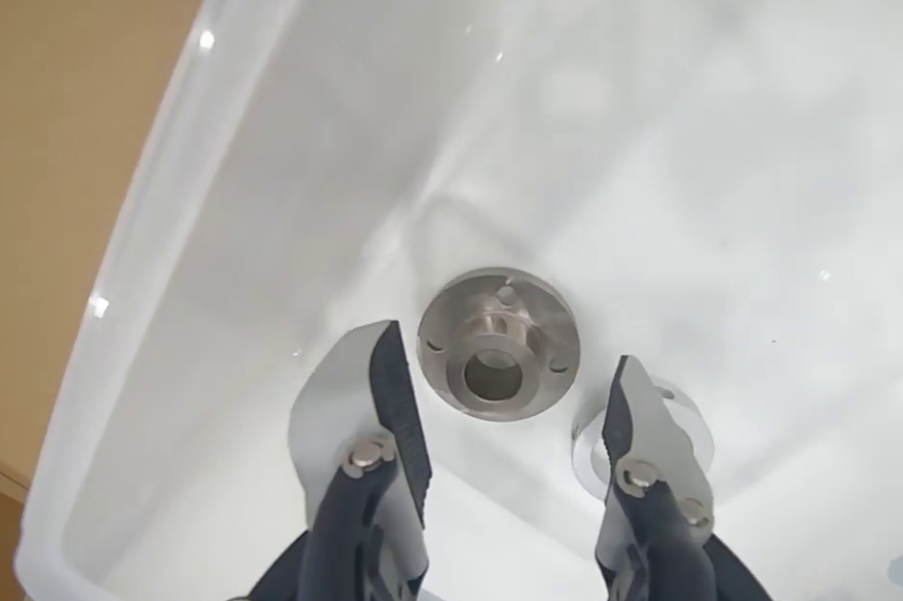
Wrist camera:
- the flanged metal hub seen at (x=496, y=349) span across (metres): 0.055
